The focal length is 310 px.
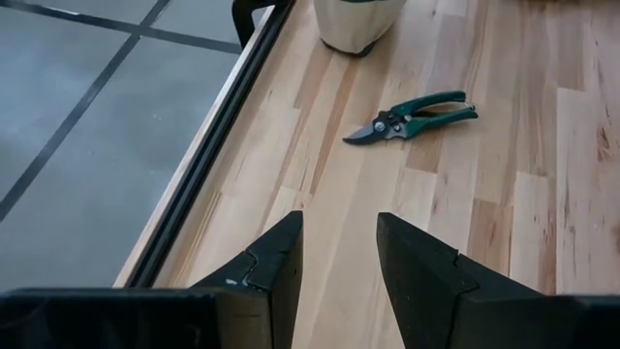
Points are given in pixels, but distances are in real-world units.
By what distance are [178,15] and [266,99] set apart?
183.4cm

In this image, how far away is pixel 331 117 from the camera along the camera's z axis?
42.6cm

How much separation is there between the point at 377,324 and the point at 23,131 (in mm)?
2011

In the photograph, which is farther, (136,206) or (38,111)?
(38,111)

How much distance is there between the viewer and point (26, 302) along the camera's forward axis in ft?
0.114

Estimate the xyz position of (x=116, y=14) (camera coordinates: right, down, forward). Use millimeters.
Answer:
(-1218, -1019, 1935)

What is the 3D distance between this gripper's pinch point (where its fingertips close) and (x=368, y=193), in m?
0.271

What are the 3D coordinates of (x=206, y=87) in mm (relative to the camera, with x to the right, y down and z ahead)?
(-536, -458, 1597)

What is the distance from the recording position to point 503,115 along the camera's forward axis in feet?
1.337

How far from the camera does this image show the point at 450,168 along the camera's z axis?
0.381m

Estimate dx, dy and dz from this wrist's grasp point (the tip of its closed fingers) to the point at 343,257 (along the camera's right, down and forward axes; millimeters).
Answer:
(24, 68, 234)

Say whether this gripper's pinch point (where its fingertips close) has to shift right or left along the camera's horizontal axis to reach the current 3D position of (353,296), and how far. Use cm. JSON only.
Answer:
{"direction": "right", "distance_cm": 3.3}

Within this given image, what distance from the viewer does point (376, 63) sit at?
0.463 m

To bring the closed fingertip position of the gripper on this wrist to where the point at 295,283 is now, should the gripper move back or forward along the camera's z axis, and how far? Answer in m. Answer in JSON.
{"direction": "back", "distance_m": 0.022}

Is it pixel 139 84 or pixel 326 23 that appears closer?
pixel 326 23

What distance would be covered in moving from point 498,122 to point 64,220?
5.325ft

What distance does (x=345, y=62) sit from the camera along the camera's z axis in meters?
0.468

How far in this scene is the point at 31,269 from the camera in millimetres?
1247

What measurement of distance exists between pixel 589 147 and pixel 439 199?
0.201m

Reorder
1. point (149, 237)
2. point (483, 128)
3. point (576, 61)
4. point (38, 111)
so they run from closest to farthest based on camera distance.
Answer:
point (149, 237), point (483, 128), point (576, 61), point (38, 111)

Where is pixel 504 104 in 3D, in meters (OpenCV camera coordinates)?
(0.257, -0.098, 0.415)

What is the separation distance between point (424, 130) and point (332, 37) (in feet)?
0.611

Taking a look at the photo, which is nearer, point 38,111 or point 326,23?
point 326,23

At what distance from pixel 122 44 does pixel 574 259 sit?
219.5 centimetres

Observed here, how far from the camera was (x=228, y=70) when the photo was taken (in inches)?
64.54

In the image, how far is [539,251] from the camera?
33.0 cm

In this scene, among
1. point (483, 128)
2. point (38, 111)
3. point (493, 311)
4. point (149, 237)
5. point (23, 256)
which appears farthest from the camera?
point (38, 111)
